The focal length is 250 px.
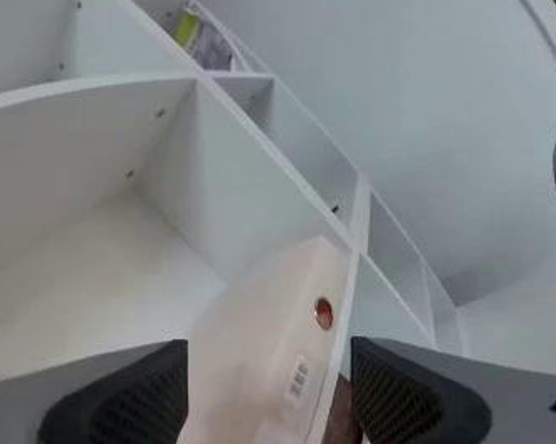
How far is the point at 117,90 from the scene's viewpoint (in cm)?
19.1

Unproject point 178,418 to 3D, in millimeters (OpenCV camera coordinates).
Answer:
(-36, 72, 74)

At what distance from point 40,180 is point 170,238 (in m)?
0.237

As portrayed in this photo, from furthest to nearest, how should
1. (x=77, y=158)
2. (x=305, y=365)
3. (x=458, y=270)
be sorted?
(x=458, y=270) → (x=77, y=158) → (x=305, y=365)

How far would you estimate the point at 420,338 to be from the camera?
0.383m

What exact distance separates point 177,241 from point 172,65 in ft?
0.912

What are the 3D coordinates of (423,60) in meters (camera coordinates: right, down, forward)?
(0.460, -0.505, 0.648)

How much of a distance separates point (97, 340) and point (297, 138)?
529 millimetres

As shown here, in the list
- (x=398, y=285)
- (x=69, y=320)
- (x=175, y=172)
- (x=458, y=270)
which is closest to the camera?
(x=69, y=320)

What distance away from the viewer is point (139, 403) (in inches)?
2.02

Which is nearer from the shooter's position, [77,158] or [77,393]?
[77,393]

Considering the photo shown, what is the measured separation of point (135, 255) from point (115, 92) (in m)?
0.242

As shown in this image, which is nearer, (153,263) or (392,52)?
(153,263)

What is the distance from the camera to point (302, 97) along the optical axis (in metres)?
0.838

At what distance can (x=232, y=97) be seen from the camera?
1.400 feet

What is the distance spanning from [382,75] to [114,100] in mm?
800

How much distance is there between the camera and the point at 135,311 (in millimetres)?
309

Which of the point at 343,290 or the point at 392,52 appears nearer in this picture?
the point at 343,290

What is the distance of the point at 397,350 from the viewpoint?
6.9cm

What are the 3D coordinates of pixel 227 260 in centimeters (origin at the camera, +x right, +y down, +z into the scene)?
(-8.6, 6.5, 41.8)

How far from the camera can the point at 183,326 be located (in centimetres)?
34.9

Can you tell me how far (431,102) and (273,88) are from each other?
545 mm

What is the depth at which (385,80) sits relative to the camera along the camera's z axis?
0.720 meters
